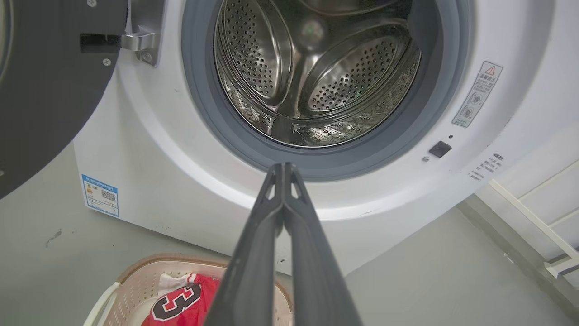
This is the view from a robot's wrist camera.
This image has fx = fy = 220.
Question: Depth estimate for the spot at pixel [439, 265], please. Answer in cm. Number only.
Answer: 89.2

Question: Please tell me the depth of the spot at pixel [46, 273] as seen from the camera. Answer in cm. Number only.
Answer: 38.5

Question: How far is the clothes seen at [181, 303] from me, looking through this camera, in cm? Number only.
Answer: 36.4

